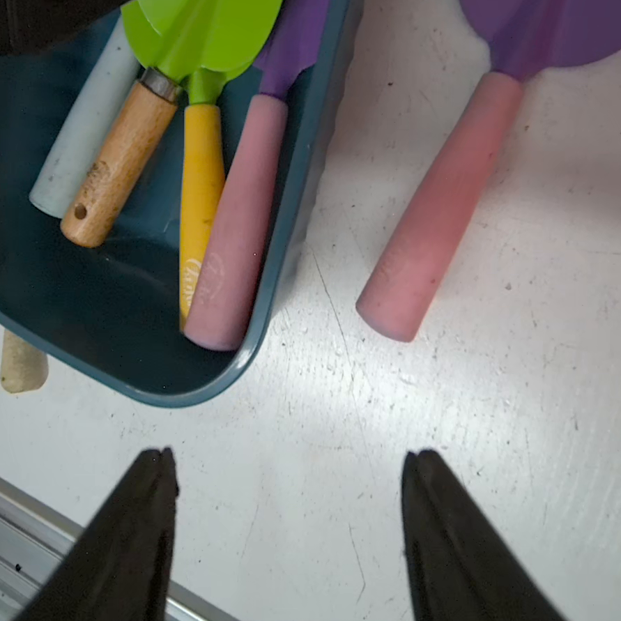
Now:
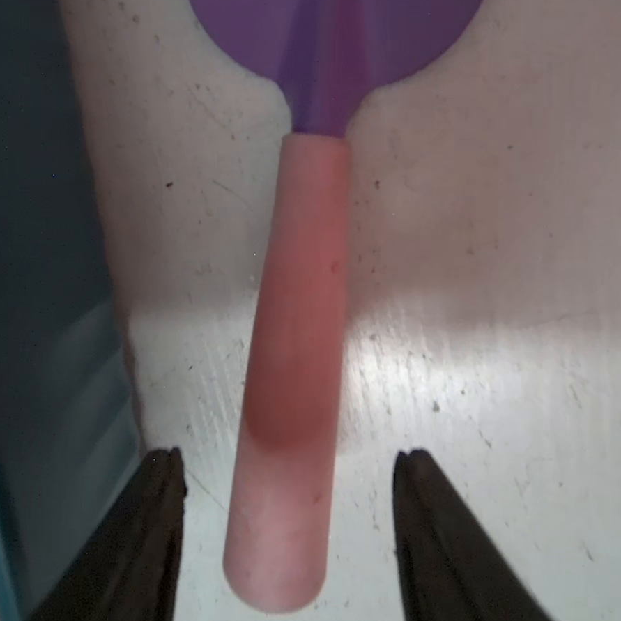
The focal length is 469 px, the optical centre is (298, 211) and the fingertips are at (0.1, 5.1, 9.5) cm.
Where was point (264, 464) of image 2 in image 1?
[411, 245]
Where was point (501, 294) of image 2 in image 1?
[581, 225]
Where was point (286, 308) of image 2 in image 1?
[453, 166]
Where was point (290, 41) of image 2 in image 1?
[510, 20]
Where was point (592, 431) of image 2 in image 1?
[608, 337]
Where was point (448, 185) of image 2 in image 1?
[572, 143]
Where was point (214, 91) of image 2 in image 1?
[444, 36]
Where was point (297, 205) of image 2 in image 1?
[482, 112]
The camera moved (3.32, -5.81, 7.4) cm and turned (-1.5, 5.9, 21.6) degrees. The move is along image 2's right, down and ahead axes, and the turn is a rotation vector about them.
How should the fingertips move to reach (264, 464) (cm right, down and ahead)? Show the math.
Same point in image 1: (411, 245)
Lens distortion: small
Without the rotation = (411, 245) rotated by (1.5, -5.9, -21.6) degrees = (364, 198)
Disparity in y = 198 - 464 = -266 px
Pixels from centre = 198 - 211 = -13 px
Depth = (focal length * move down - pixels from centre * move ahead) / disparity = (469 * (-5.81) - (-13) * 7.4) / (-266) = (-2724.89 - (-96.2)) / (-266) = -2628.69 / (-266) = 9.9 cm
Right of the camera: about -0.7 cm
Down from the camera: about 5.0 cm
From the fingertips = (right, down, depth) - fingertips = (-0.7, 5.0, 9.9) - (0.1, 5.1, 9.5) = (-0.8, -0.1, 0.4) cm
Between the fingers? yes
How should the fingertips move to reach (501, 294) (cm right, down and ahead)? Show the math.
Same point in image 1: (581, 225)
Lens distortion: small
Without the rotation = (581, 225) rotated by (1.5, -5.9, -21.6) degrees = (504, 121)
Disparity in y = 121 - 294 = -173 px
Pixels from centre = 121 - 211 = -90 px
Depth = (focal length * move down - pixels from centre * move ahead) / disparity = (469 * (-5.81) - (-90) * 7.4) / (-173) = (-2724.89 - (-666)) / (-173) = -2058.89 / (-173) = 11.9 cm
Right of the camera = (x - centre x) * depth / focal length = (501 - 298) * 11.9 / 469 = 5.2 cm
Down from the camera = (y - centre y) * depth / focal length = (294 - 211) * 11.9 / 469 = 2.1 cm
From the fingertips = (right, down, depth) - fingertips = (5.2, 2.1, 11.9) - (0.1, 5.1, 9.5) = (5.1, -3.0, 2.4) cm
Between the fingers? no
